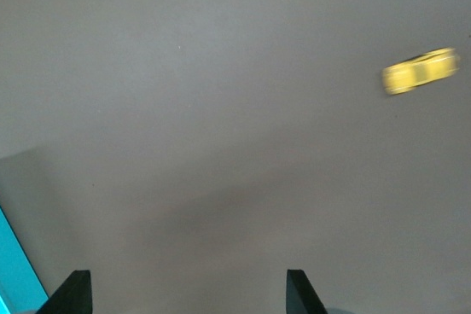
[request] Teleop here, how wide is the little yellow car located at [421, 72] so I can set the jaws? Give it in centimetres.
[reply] 4.7
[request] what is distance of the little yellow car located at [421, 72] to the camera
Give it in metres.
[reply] 0.540
